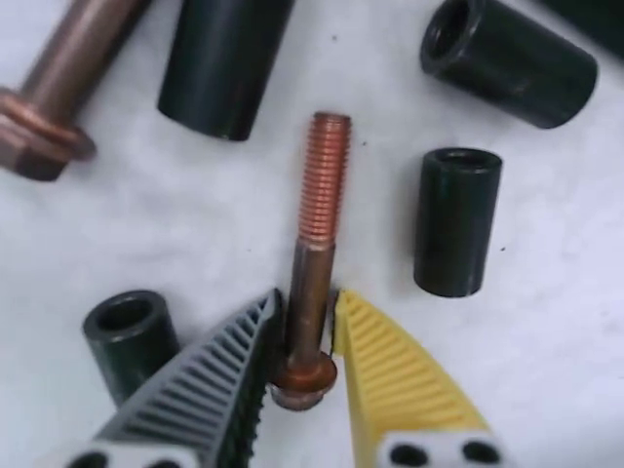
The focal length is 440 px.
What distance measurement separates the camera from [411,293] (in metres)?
0.135

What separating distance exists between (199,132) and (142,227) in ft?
0.117

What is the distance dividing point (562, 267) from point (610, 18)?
7.3cm

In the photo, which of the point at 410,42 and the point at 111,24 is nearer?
the point at 111,24

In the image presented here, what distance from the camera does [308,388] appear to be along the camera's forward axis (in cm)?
12.1

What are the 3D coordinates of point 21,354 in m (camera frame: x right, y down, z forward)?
(-0.077, 0.031, 0.116)

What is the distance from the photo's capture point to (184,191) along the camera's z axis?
0.349 feet

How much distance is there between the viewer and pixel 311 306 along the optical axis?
0.119m

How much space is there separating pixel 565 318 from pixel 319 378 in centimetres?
9.1

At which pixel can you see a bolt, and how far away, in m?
[318, 195], 0.109 m

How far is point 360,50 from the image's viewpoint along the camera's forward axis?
0.335 feet

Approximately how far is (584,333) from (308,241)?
0.113m

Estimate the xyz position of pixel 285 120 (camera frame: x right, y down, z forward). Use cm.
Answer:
(-0.7, -2.8, 10.5)

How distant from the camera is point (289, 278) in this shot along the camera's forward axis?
12.5 centimetres

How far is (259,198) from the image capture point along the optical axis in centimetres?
11.1

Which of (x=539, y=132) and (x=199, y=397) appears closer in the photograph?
(x=199, y=397)

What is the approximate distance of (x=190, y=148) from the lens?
102mm
